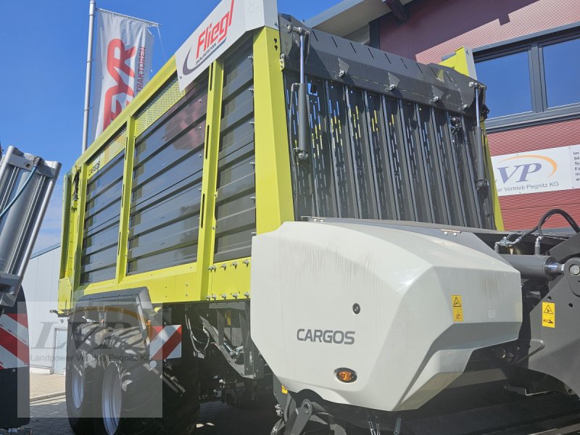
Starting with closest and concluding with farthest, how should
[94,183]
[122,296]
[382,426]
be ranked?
[382,426]
[122,296]
[94,183]

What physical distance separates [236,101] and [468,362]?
195 centimetres

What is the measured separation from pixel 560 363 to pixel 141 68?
1067 cm

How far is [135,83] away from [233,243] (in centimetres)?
897

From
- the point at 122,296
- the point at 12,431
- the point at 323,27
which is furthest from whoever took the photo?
the point at 323,27

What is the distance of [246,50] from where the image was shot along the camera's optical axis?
317cm

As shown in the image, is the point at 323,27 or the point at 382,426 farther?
the point at 323,27

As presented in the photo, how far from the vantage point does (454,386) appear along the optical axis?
227 cm

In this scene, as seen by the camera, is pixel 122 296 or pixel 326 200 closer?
pixel 326 200

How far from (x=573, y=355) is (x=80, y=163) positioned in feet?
19.7

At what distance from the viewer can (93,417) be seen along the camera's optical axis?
15.8 feet

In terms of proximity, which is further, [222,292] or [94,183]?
[94,183]

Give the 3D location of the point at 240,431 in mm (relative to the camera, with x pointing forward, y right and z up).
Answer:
(5418, -495, -2128)

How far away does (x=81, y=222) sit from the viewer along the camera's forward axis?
21.6 feet

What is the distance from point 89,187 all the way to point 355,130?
13.9 ft

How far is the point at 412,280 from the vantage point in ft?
6.53

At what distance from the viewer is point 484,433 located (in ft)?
8.32

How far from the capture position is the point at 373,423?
2.28 meters

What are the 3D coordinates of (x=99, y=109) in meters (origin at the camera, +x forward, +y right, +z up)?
(11.01, -3.85, 2.18)

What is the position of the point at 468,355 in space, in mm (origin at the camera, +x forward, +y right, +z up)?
(2070, 681, -526)

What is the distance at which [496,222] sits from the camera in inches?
158

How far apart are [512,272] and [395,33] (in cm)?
797

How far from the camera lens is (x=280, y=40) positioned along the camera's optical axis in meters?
2.97
